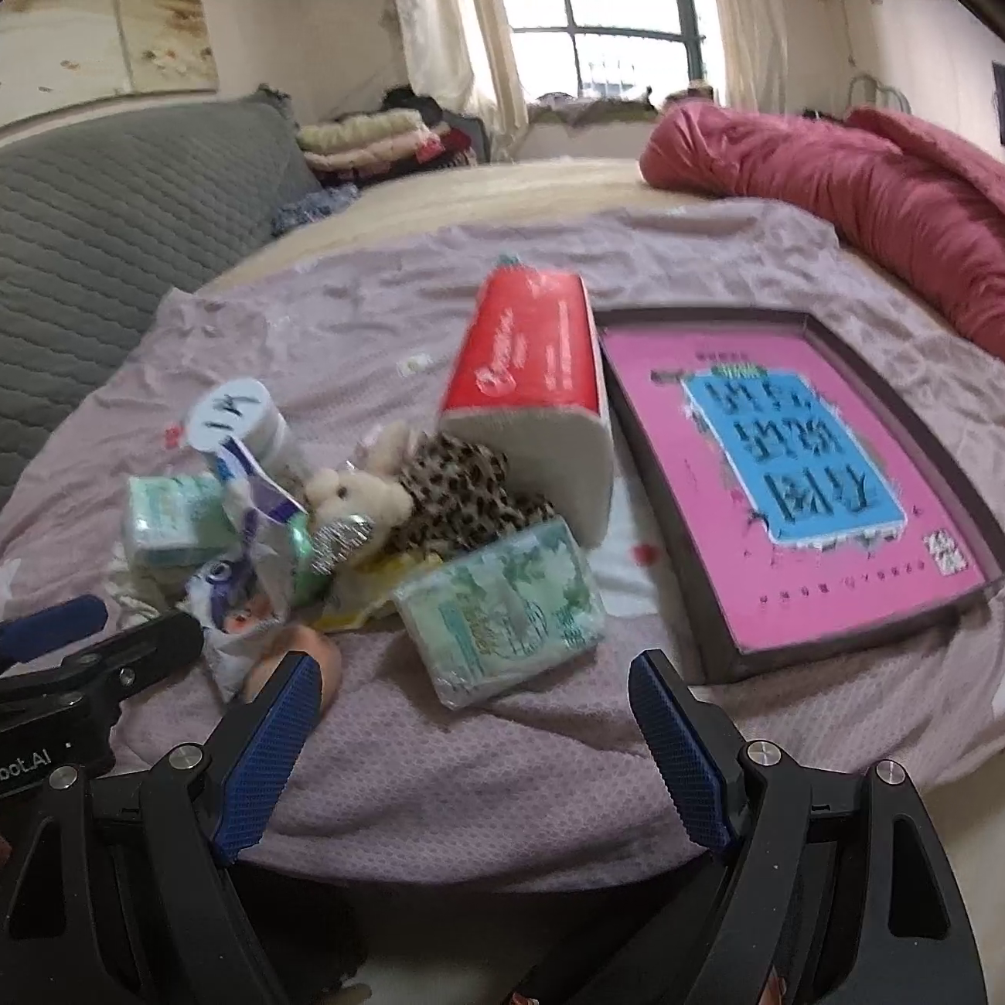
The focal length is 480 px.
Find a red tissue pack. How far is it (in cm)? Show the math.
Position in the image: (534, 388)
Edges: (445, 392), (608, 415)
Size in the image = √((608 - 445)² + (415 - 392)²) = 165 px
Actual size ≈ 7.1 cm
Distance from the camera = focal length · actual size / size in the image = 480 · 7.1 / 165 = 20.7 cm
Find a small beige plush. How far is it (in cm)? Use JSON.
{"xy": [365, 495], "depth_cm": 19.8}
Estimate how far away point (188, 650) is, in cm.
13.2
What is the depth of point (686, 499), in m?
0.24
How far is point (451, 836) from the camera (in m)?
0.18
